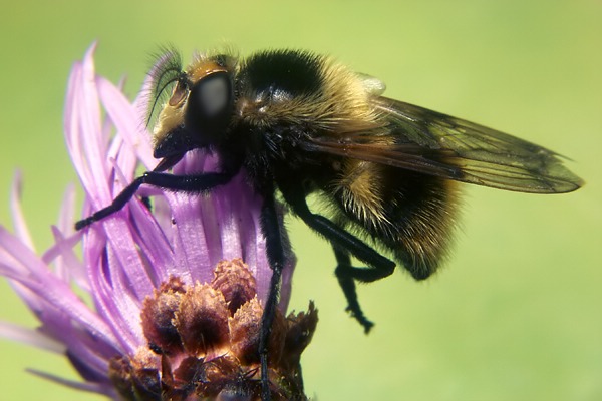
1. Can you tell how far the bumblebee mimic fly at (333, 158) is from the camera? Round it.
6 centimetres.
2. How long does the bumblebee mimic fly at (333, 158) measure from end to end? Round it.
2 centimetres.
